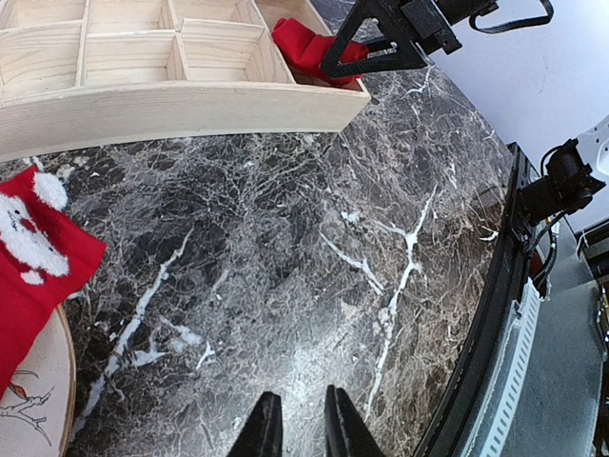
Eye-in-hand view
Which vertical edge of the frame is not the closest one to the pale wooden tray at [172, 107], right or left?
Right.
If this photo were rotated 90 degrees counterclockwise, would the round beige plate at [43, 405] end up nearer the bottom or top?
Bottom.
If the camera rolled a half turn around its lens axis, which side of the image would the pale wooden tray at [172, 107] be on, right or left?
Right.
To drag the round beige plate at [43, 405] away from the centre of the photo, which way should it be pulled, right or left?
Left.
